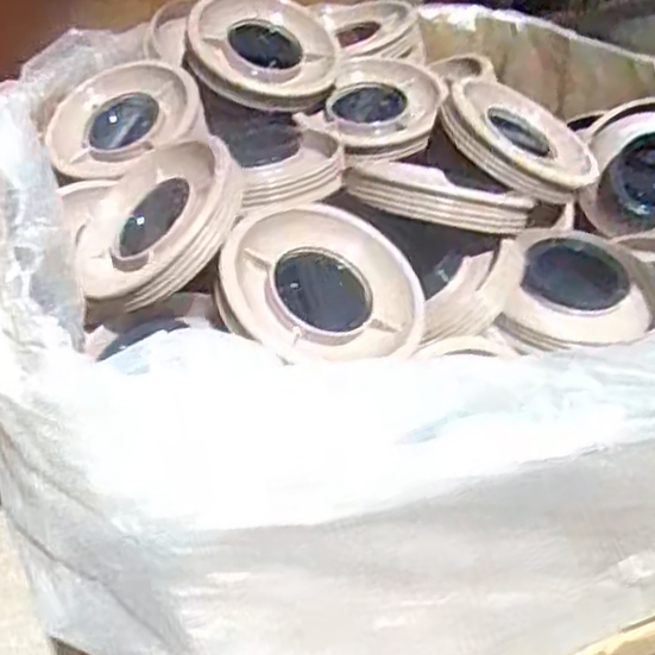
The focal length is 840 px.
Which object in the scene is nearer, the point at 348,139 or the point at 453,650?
the point at 453,650

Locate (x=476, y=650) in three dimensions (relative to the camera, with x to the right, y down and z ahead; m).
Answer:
(0.081, 0.177, 0.471)

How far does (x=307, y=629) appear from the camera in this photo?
16.34 inches

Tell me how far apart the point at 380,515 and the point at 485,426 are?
2.53 inches

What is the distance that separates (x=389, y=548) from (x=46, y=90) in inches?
18.91

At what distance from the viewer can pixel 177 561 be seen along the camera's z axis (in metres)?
0.38

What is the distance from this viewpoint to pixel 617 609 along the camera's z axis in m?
0.52

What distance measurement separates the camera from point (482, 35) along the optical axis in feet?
2.83

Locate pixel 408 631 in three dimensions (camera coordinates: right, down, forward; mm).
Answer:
(41, 157, 439)

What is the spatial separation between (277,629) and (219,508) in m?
0.08

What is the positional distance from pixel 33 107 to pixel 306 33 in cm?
24.5

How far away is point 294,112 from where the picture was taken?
2.245 ft

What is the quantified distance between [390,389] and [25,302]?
0.662 feet

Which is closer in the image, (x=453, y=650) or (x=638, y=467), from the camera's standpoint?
(x=638, y=467)

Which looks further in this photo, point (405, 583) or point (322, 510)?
point (405, 583)

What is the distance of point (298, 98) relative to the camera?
68.9 centimetres

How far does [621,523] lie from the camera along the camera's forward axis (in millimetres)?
442

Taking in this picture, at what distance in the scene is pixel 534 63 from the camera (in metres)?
0.86

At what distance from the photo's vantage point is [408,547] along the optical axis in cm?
40.3

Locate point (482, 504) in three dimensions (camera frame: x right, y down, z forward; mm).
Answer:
(71, 82, 398)

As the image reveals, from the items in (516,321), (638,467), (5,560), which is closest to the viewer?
(638,467)

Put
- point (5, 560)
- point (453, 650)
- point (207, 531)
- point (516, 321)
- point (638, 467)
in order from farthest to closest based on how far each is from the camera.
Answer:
point (5, 560) > point (516, 321) > point (453, 650) > point (638, 467) > point (207, 531)

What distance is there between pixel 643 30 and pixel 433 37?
1388mm
